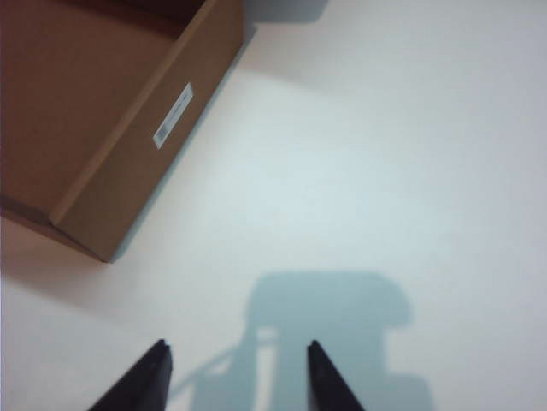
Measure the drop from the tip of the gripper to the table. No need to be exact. 0.12 meters
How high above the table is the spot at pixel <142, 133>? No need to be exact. 0.05 meters
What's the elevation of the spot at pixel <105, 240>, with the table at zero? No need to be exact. 0.02 meters
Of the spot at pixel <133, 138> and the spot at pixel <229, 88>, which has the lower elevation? the spot at pixel <229, 88>
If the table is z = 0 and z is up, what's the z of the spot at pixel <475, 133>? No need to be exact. 0.00 meters
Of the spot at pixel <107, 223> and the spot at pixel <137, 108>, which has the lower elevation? the spot at pixel <107, 223>
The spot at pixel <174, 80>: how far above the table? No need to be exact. 0.05 meters
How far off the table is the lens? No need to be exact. 0.22 meters
